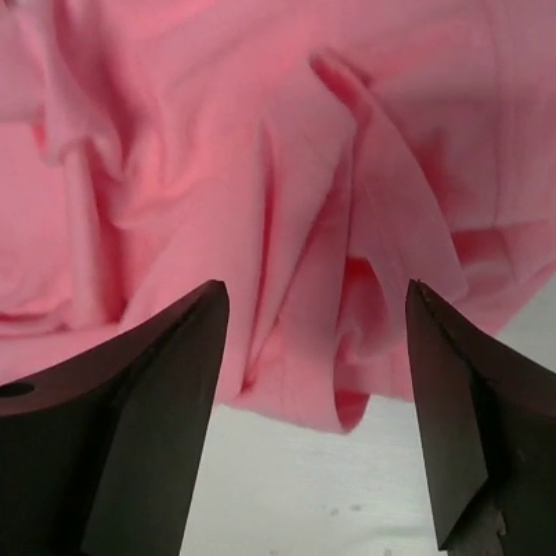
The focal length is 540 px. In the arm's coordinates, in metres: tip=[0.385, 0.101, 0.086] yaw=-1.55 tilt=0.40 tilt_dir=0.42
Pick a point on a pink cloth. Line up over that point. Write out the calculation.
Pink cloth: pixel (316, 127)
Going straight down, the gripper lands at: (350, 195)
Gap right in the image: about -0.013 m
Gap up in the image: about 0.024 m
Image right, in the arm's axes = (cos(yaw), sin(yaw)) = (cos(-1.55), sin(-1.55)) = (0.021, -1.000)
Image up, in the arm's axes = (-sin(yaw), cos(yaw)) = (1.000, 0.021)
Move = gap right * image right + gap up * image up = -0.013 * (0.021, -1.000) + 0.024 * (1.000, 0.021) = (0.024, 0.014) m
Goal = tip + move = (0.385, 0.101) + (0.024, 0.014) = (0.409, 0.115) m
Length of the move = sqrt(0.024^2 + 0.014^2) = 0.028 m
Lined up before moving (within 0.02 m)? 0.028 >= 0.02, so no
